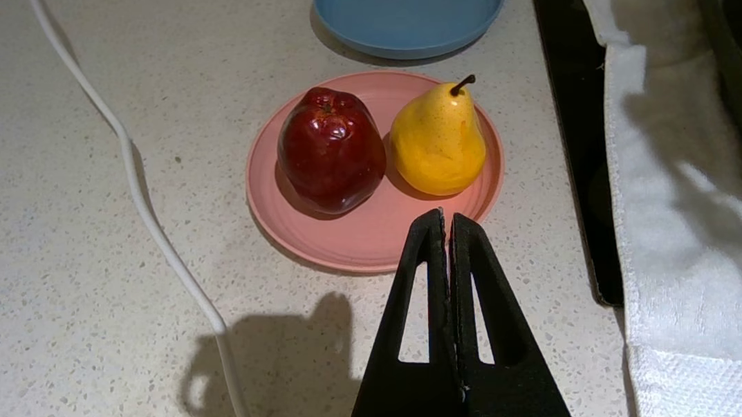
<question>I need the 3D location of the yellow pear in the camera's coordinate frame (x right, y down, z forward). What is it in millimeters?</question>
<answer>(28, -73, 315)</answer>
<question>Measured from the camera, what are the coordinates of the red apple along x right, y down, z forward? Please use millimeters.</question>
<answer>(-41, -55, 285)</answer>
